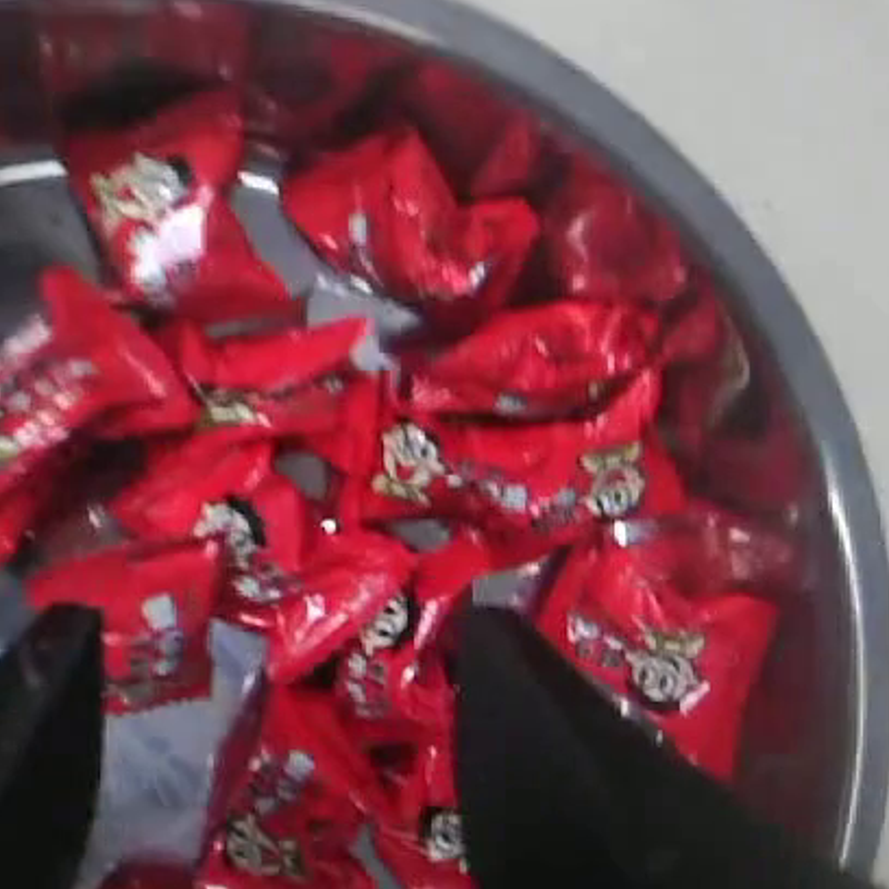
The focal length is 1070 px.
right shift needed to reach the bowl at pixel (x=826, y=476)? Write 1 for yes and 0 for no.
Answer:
1
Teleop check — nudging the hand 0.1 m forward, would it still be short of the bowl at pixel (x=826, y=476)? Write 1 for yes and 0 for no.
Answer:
0
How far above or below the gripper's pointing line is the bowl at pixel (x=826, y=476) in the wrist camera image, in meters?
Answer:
up by 0.001 m
